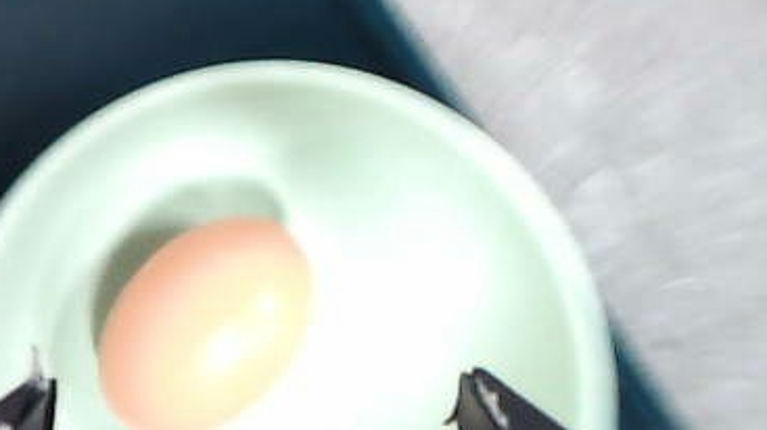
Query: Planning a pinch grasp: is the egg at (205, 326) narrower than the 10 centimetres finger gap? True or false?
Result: true
